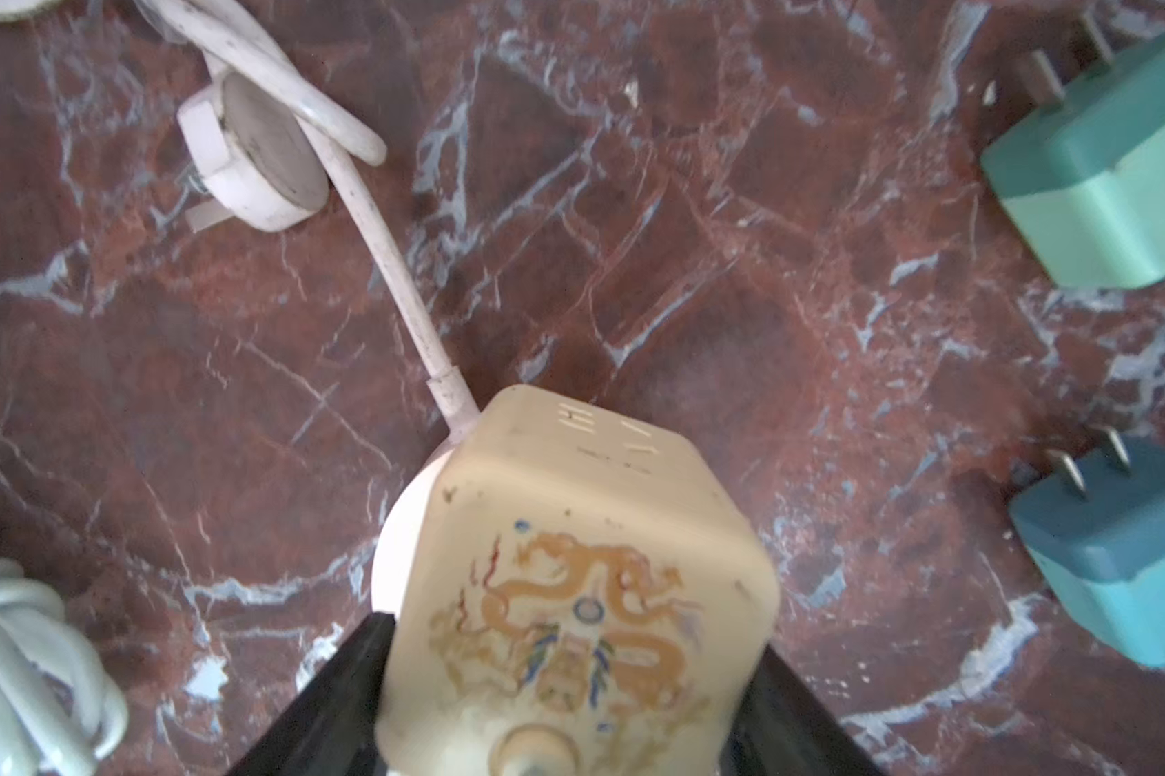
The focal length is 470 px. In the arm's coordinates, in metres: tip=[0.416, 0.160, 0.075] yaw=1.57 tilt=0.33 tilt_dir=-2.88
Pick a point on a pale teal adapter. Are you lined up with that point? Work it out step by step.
Pale teal adapter: pixel (1090, 200)
Spot straight below the gripper: (552, 631)
Offset right in the image ≈ 0.130 m
Offset up in the image ≈ 0.086 m
Image right, in the arm's axes = (cos(yaw), sin(yaw)) = (cos(1.57), sin(1.57)) = (0.001, 1.000)
Image up, in the arm's axes = (-sin(yaw), cos(yaw)) = (-1.000, 0.001)
Move = offset right * image right + offset up * image up = 0.130 * (0.001, 1.000) + 0.086 * (-1.000, 0.001) = (-0.086, 0.130) m
Goal = tip + move = (0.416, 0.160) + (-0.086, 0.130) = (0.330, 0.290) m
Length of the move = sqrt((-0.086)^2 + 0.130^2) = 0.156 m
Lined up (within 0.02 m)? 0.156 >= 0.02, so no
